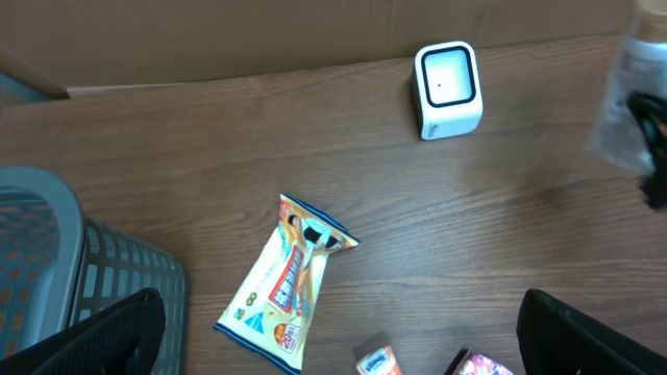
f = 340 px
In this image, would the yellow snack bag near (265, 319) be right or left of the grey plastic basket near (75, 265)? Right
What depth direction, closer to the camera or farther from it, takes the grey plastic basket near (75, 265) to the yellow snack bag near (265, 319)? Farther
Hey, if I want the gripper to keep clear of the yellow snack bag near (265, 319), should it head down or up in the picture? Up
